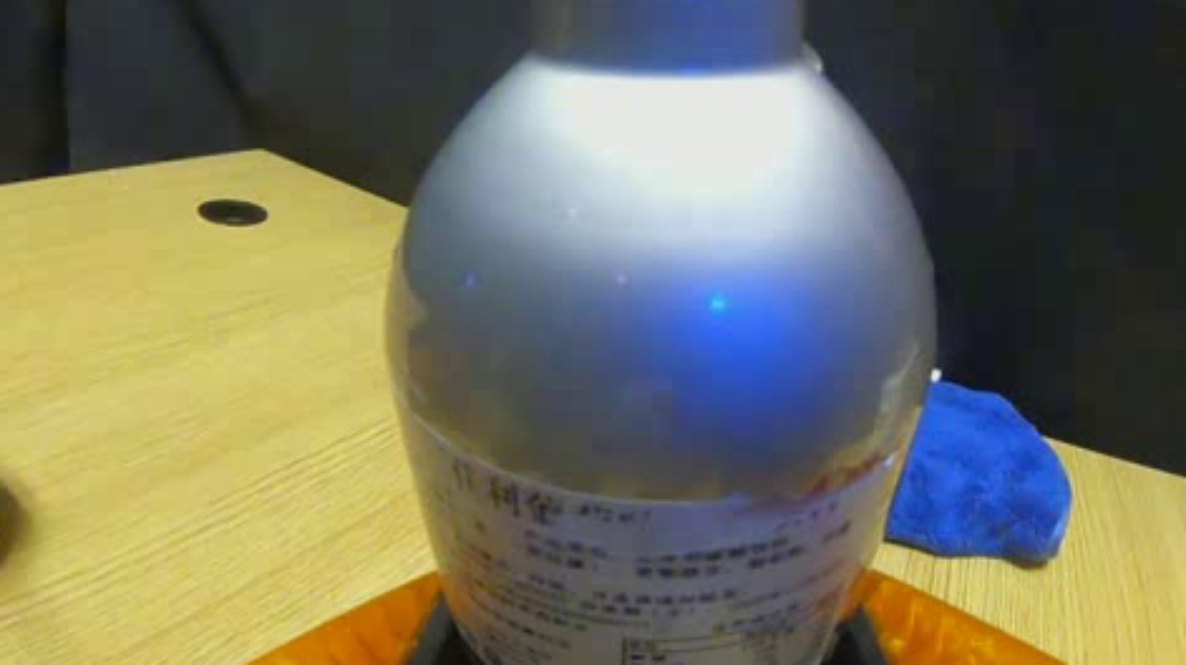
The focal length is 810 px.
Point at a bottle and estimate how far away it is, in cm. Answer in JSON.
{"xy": [660, 288], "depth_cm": 6.8}
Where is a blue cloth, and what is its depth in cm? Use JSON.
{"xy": [985, 482], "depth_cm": 31.3}
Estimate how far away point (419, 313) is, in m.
0.08
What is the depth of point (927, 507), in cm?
30.2
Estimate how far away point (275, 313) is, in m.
0.39
